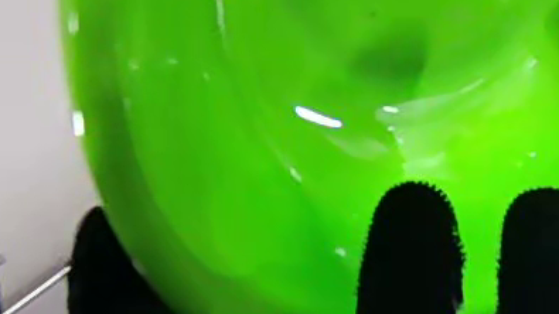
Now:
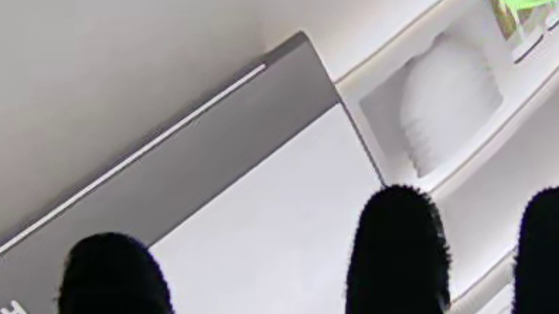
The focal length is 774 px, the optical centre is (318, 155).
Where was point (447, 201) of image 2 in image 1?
hidden
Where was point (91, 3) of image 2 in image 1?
[52, 96]
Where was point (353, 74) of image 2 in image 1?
hidden
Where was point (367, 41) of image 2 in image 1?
hidden
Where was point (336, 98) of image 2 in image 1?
hidden
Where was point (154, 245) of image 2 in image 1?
out of view
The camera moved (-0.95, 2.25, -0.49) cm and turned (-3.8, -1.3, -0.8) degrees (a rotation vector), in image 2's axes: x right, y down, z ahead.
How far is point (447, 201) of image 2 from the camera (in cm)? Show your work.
In image 1: hidden, so can't triangulate
Estimated depth ≈ 61.1 cm
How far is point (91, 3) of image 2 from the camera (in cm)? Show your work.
In image 1: (52, 96)
Lens distortion: small
Corrected for the turn = (52, 96) rotated by (3.8, 1.3, 0.8) degrees = (71, 41)
Shift in y = 41 − 3 = 38 px
Pixels from centre = 41 − 155 = -114 px
Depth = (focal length × move down − pixels from centre × move ahead) / shift = (774 × 2.25 − (-114) × (-0.49)) / 38 = (1741.5 − 55.86) / 38 = 1685.64 / 38 = 44.4 cm
